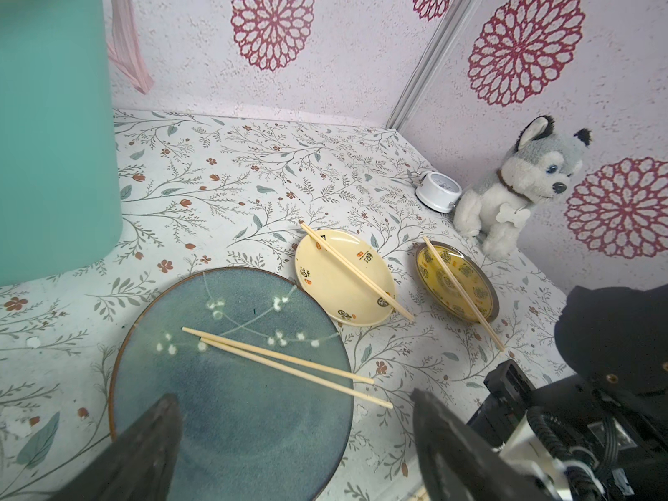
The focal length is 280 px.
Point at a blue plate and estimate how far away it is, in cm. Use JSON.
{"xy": [266, 425], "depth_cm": 24.6}
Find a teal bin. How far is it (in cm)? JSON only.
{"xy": [21, 201], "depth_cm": 20.5}
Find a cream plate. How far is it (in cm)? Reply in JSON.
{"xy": [344, 296], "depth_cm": 37.1}
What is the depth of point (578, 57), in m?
0.549
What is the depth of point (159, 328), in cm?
25.7
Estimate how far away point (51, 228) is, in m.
0.236
